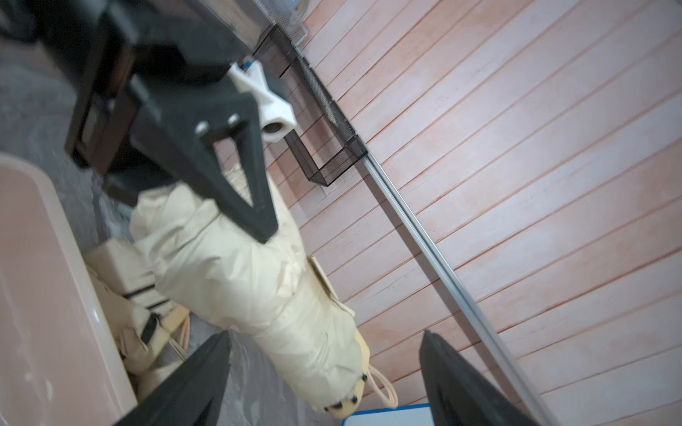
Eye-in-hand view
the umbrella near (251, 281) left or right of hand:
left
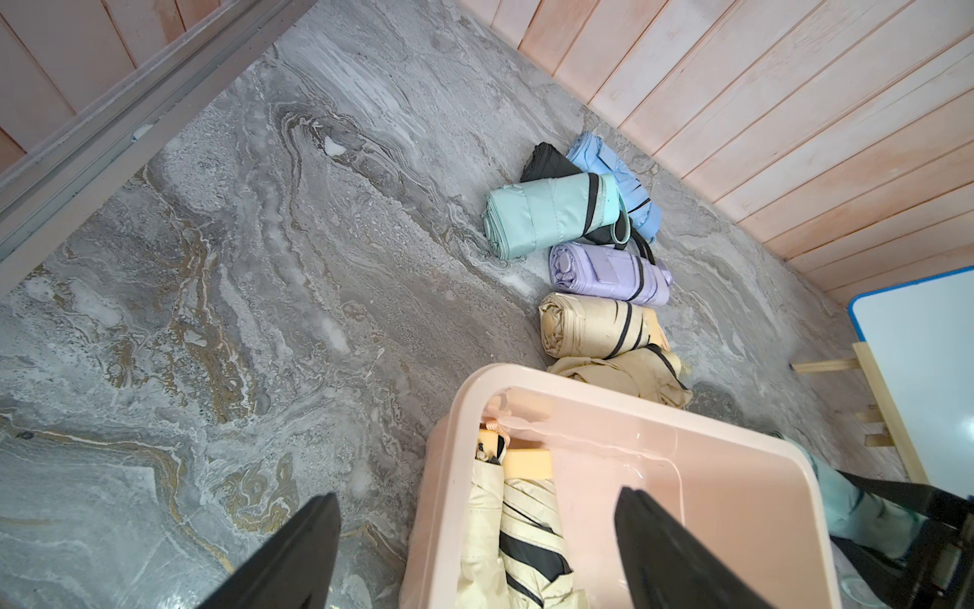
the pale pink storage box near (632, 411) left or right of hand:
right
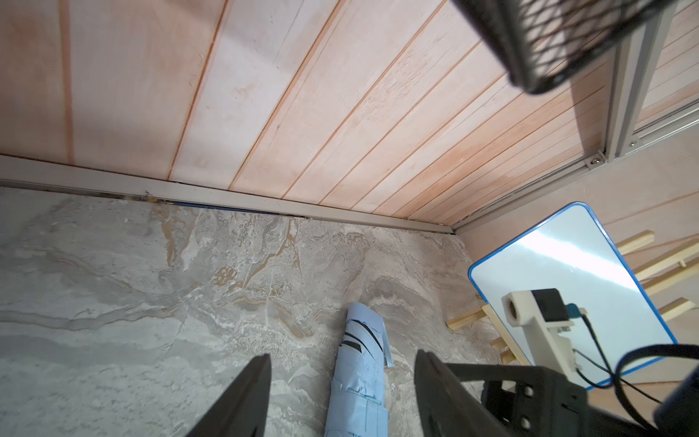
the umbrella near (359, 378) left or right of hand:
right
